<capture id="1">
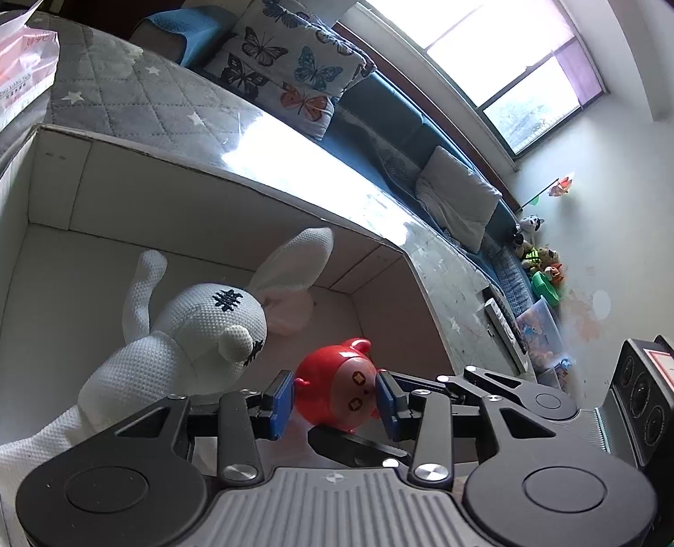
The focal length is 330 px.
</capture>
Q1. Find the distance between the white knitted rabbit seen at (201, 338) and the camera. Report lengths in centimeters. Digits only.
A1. 12.6

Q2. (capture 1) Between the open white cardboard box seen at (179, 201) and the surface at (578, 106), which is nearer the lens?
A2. open white cardboard box seen at (179, 201)

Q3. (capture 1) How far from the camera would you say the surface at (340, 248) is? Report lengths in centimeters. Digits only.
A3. 24.4

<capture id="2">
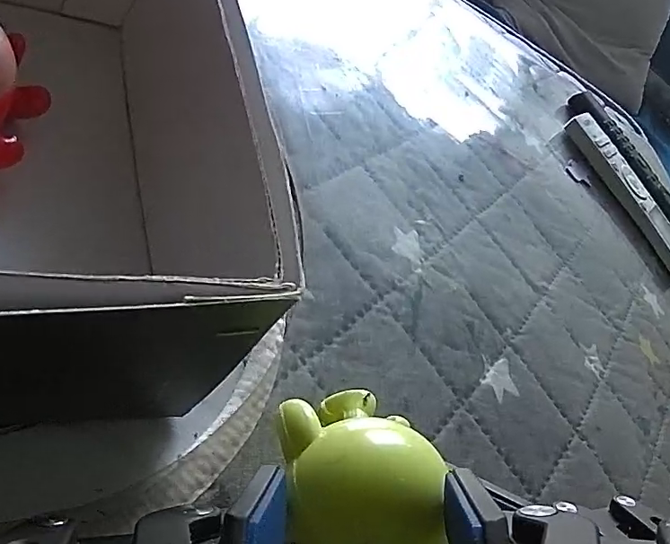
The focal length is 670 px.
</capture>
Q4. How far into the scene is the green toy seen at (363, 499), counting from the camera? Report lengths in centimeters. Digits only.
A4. 14.7

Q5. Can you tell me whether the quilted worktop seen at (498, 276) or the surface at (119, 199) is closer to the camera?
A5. surface at (119, 199)

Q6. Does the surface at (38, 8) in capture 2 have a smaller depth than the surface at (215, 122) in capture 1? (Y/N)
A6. Y

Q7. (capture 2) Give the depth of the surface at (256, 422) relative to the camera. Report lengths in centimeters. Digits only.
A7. 20.5

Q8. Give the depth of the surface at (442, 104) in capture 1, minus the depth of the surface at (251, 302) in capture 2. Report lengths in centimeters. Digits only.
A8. 204.0

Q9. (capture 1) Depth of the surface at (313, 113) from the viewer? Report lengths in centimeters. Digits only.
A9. 130.6

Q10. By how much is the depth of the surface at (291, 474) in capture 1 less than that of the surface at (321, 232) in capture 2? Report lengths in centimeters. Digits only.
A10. 21.7

